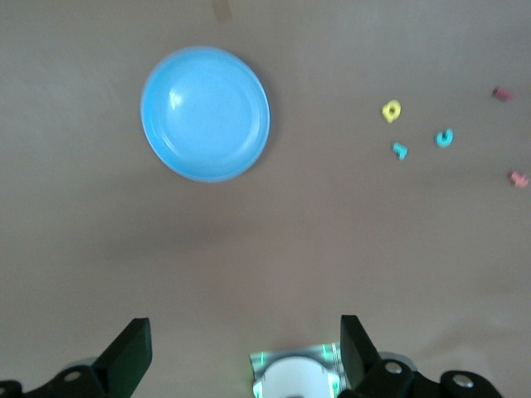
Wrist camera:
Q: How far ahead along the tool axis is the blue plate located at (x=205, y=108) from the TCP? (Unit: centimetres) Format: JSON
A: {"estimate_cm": 36.0}
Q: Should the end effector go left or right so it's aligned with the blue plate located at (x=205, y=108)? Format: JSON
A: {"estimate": "left"}
